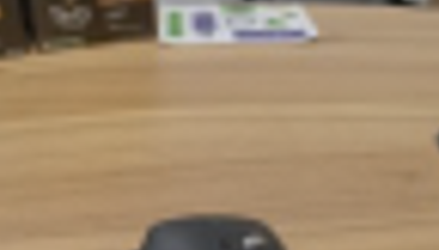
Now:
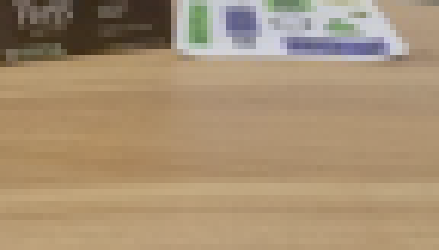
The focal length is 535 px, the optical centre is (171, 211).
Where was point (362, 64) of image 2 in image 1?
[287, 44]
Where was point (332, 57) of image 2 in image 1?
[266, 41]
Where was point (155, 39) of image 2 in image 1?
[145, 34]
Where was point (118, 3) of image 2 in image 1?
[121, 8]
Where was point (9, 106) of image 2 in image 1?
[49, 76]
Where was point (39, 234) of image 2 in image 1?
[81, 136]
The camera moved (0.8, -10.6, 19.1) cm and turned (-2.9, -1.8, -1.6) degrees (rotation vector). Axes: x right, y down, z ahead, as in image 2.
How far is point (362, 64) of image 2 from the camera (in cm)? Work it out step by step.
In image 1: (287, 44)
Lens distortion: too large to triangulate
Depth ≈ 40.8 cm
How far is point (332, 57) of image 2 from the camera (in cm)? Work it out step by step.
In image 1: (266, 41)
Lens distortion: too large to triangulate
Depth ≈ 41.5 cm
